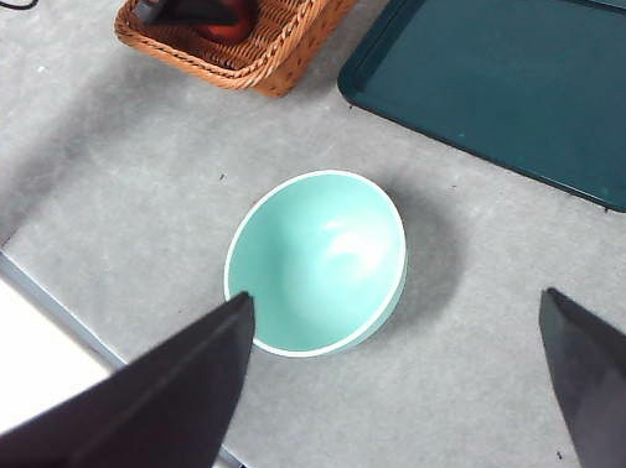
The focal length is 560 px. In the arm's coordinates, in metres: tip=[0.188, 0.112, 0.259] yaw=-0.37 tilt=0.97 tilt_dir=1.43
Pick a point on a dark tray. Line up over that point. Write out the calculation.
Dark tray: pixel (580, 89)
Spot straight below the gripper: (527, 442)
Error right in the image ≈ 0.068 m
Error up in the image ≈ 0.229 m
Image right, in the arm's axes = (cos(yaw), sin(yaw)) = (cos(-0.37), sin(-0.37)) = (0.932, -0.362)
Image up, in the arm's axes = (-sin(yaw), cos(yaw)) = (0.362, 0.932)
Move = error right × image right + error up × image up = 0.068 × (0.932, -0.362) + 0.229 × (0.362, 0.932) = (0.146, 0.189) m
New position = tip + move = (0.188, 0.112) + (0.146, 0.189) = (0.334, 0.301) m
Length of the move = √(0.146² + 0.189²) = 0.239 m
Lined up to begin with (within 0.02 m)? 0.239 ≥ 0.02, so no
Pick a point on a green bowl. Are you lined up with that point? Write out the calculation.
Green bowl: pixel (316, 253)
Spot straight below the gripper: (527, 442)
Error right in the image ≈ -0.134 m
Error up in the image ≈ 0.127 m
Image right, in the arm's axes = (cos(yaw), sin(yaw)) = (cos(-0.37), sin(-0.37)) = (0.932, -0.362)
Image up, in the arm's axes = (-sin(yaw), cos(yaw)) = (0.362, 0.932)
Move = error right × image right + error up × image up = -0.134 × (0.932, -0.362) + 0.127 × (0.362, 0.932) = (-0.079, 0.167) m
New position = tip + move = (0.188, 0.112) + (-0.079, 0.167) = (0.109, 0.279) m
Length of the move = √((-0.079)² + 0.167²) = 0.185 m
Lined up (within 0.02 m)? 0.185 ≥ 0.02, so no
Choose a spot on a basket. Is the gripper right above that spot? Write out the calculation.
Basket: pixel (269, 61)
Spot straight below the gripper: (527, 442)
Error right in the image ≈ -0.152 m
Error up in the image ≈ 0.257 m
Image right, in the arm's axes = (cos(yaw), sin(yaw)) = (cos(-0.37), sin(-0.37)) = (0.932, -0.362)
Image up, in the arm's axes = (-sin(yaw), cos(yaw)) = (0.362, 0.932)
Move = error right × image right + error up × image up = -0.152 × (0.932, -0.362) + 0.257 × (0.362, 0.932) = (-0.049, 0.295) m
New position = tip + move = (0.188, 0.112) + (-0.049, 0.295) = (0.139, 0.407) m
Length of the move = √((-0.049)² + 0.295²) = 0.299 m
Lined up (within 0.02 m)? 0.299 ≥ 0.02, so no
